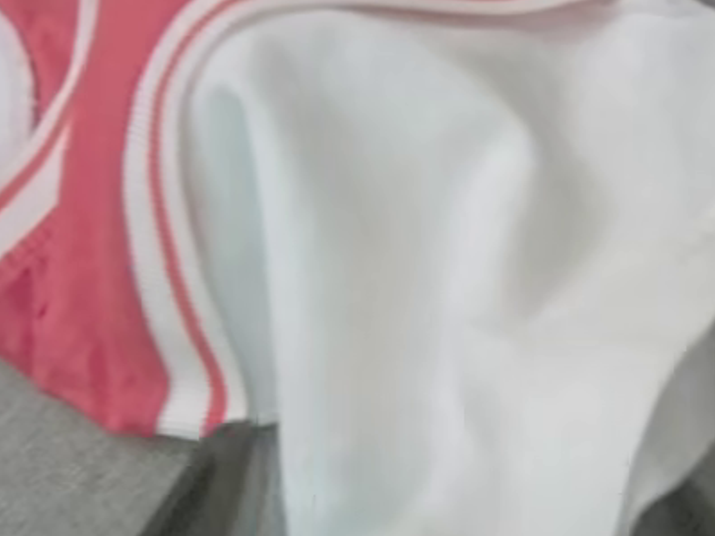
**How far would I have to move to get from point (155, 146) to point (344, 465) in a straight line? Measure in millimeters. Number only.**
59

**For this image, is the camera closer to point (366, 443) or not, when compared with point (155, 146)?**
Yes

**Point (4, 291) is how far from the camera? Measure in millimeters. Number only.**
179

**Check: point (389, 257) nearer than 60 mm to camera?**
No

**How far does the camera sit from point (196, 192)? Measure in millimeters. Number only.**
137

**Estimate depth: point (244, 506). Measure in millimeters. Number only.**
92

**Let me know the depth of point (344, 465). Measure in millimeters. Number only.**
109

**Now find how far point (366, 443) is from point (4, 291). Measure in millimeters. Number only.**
100

